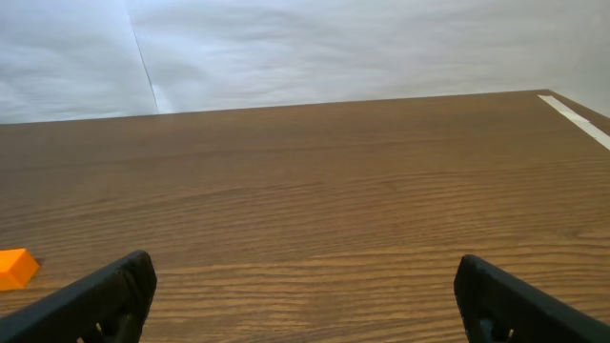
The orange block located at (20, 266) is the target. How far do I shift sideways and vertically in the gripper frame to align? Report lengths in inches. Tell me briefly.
Shift 10.5in left and 5.4in down.
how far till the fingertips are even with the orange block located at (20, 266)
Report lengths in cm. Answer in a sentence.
Counting only the direction the gripper points, the orange block located at (20, 266) is ahead of the jaw tips by 13.5cm.
